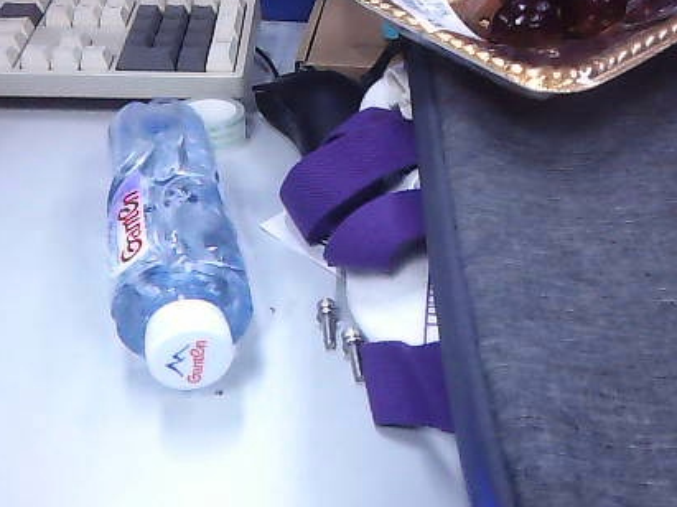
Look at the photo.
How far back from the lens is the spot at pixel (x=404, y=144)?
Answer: 35.7 cm
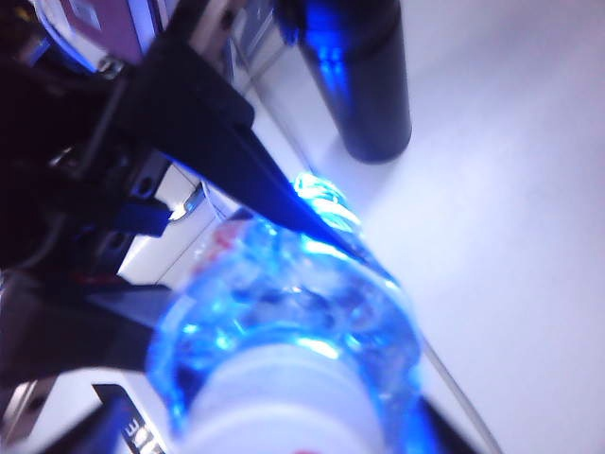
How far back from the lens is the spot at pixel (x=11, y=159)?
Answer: 13.0 cm
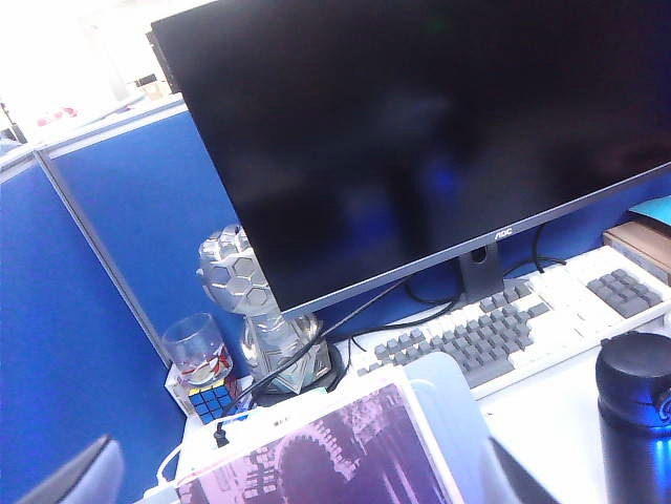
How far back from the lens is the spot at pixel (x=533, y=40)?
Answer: 53.2 cm
